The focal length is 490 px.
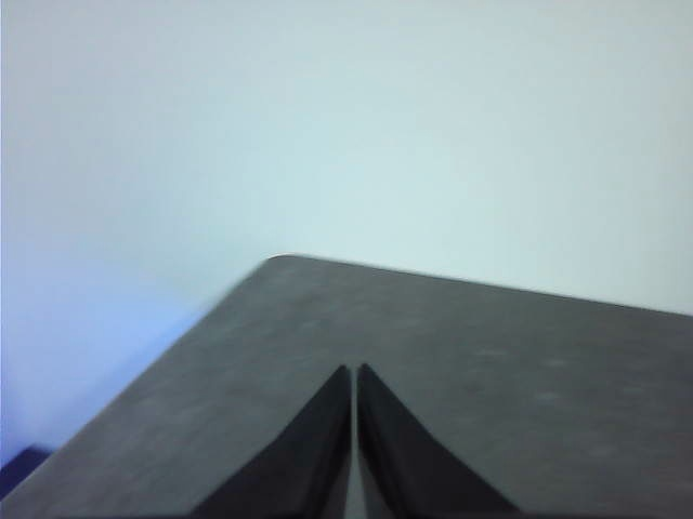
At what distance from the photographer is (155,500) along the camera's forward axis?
38.6 cm

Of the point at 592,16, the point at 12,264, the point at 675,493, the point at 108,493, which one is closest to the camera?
the point at 108,493

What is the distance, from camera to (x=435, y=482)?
73 mm

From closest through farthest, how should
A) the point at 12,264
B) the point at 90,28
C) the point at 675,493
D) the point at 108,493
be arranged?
the point at 108,493 → the point at 675,493 → the point at 90,28 → the point at 12,264

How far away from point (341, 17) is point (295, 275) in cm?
38.4

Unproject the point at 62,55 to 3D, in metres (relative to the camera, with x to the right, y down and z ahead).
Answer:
(-0.467, -0.319, 0.772)

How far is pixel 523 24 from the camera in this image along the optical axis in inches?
25.63

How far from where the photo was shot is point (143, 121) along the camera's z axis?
2.604 ft

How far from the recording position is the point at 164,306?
3.043ft

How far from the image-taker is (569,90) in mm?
669

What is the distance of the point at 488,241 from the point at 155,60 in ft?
1.914

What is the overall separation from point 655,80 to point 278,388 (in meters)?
0.612

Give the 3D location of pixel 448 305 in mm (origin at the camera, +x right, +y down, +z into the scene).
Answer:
(130, 69, 724)

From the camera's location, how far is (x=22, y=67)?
791mm

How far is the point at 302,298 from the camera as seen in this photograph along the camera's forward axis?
2.340 feet

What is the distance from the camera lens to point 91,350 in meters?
0.991

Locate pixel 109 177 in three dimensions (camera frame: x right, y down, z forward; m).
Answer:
(-0.425, -0.138, 0.840)

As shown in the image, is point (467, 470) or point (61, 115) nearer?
point (467, 470)

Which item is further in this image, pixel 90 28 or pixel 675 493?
pixel 90 28

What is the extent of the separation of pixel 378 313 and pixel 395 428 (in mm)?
601

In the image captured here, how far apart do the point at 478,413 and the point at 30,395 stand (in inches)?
39.30

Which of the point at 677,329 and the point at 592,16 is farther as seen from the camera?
the point at 677,329

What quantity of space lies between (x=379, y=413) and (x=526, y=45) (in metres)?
0.681
